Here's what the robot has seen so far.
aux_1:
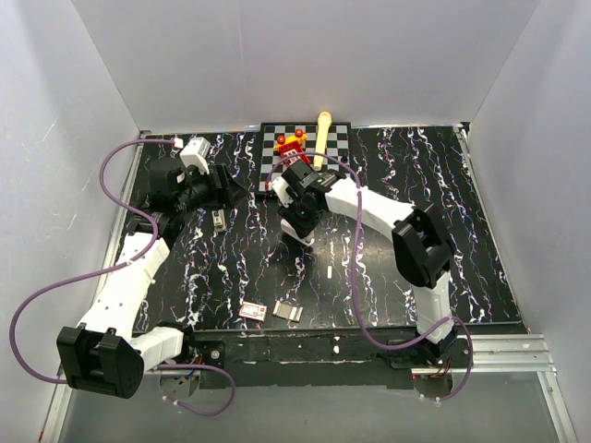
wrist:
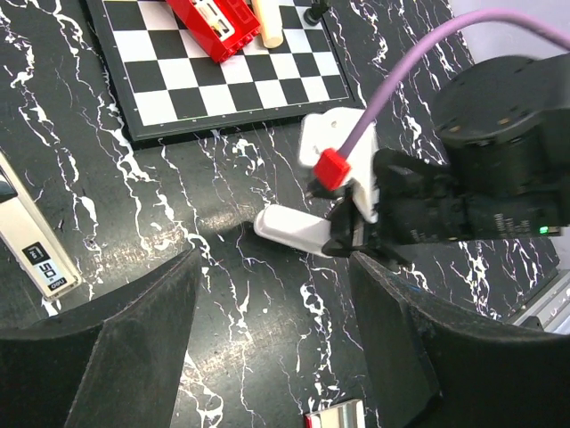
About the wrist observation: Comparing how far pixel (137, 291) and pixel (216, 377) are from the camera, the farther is pixel (216, 377).
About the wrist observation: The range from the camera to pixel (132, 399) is 3.2 inches.
